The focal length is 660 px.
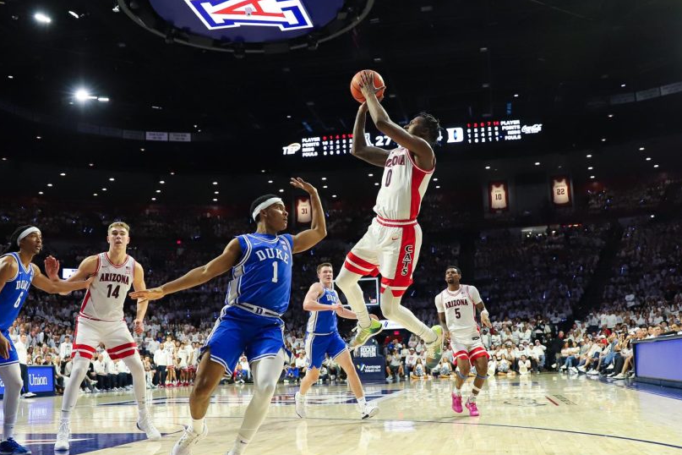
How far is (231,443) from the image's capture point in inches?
255

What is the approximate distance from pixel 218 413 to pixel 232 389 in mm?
9267

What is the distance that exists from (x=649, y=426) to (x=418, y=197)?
356 centimetres

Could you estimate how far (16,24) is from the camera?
833 inches

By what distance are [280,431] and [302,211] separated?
2940cm

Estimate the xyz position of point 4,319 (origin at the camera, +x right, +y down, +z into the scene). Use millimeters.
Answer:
(-3082, 839, 5999)

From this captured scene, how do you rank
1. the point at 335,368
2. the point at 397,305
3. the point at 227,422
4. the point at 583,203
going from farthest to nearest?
the point at 583,203, the point at 335,368, the point at 227,422, the point at 397,305

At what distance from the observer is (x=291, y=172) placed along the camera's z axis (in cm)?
3537

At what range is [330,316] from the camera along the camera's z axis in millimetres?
8945

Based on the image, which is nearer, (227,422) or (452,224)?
(227,422)

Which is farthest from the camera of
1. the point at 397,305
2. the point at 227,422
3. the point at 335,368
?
the point at 335,368

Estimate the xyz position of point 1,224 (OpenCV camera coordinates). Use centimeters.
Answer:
(-1765, -16, 3398)

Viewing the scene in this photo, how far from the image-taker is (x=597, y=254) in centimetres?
3387

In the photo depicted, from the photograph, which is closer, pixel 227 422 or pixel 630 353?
pixel 227 422

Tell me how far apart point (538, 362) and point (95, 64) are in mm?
20344

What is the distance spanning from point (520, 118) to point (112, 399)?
73.7ft

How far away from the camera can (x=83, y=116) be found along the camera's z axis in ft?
99.4

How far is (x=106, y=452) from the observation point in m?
5.99

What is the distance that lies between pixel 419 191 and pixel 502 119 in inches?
1043

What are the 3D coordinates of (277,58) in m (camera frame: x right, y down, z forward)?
(-2.30, -6.11, 23.74)

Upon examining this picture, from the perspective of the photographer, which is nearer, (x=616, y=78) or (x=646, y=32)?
(x=646, y=32)

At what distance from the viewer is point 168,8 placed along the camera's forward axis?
11528 mm

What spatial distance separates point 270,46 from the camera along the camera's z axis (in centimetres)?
1328
